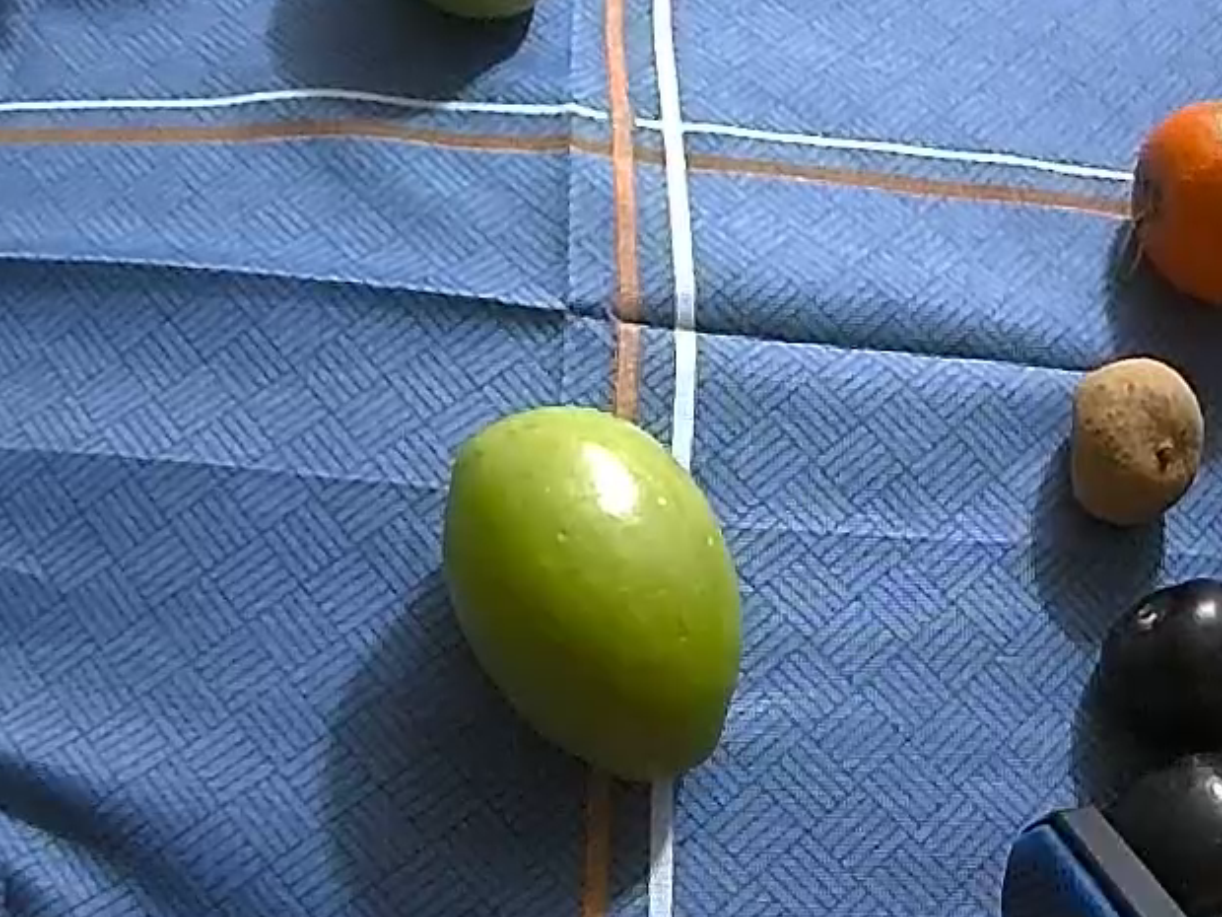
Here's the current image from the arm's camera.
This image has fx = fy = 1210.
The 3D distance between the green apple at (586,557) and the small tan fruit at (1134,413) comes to 9.2 centimeters.
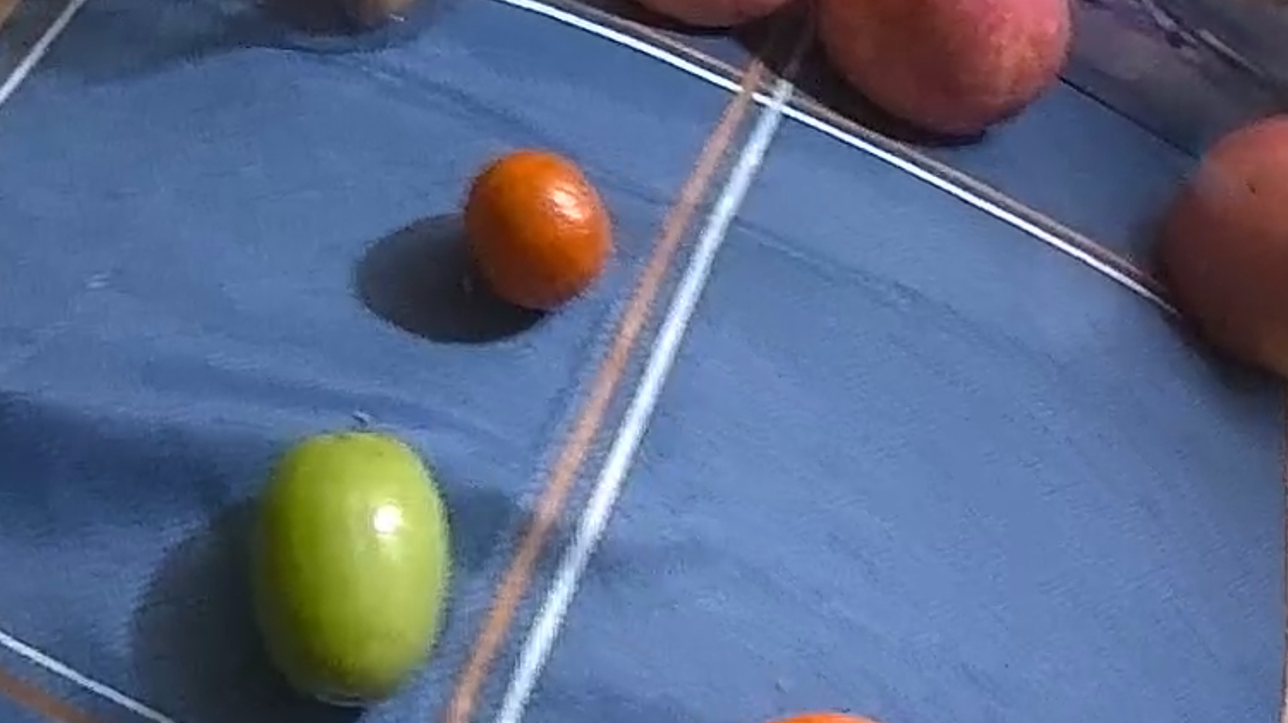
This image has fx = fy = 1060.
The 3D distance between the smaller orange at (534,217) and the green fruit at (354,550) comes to 8.7 centimeters.
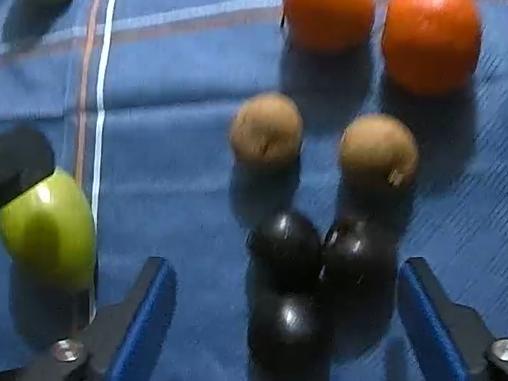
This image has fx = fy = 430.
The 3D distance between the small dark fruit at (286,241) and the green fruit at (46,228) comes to 8.7 centimeters.
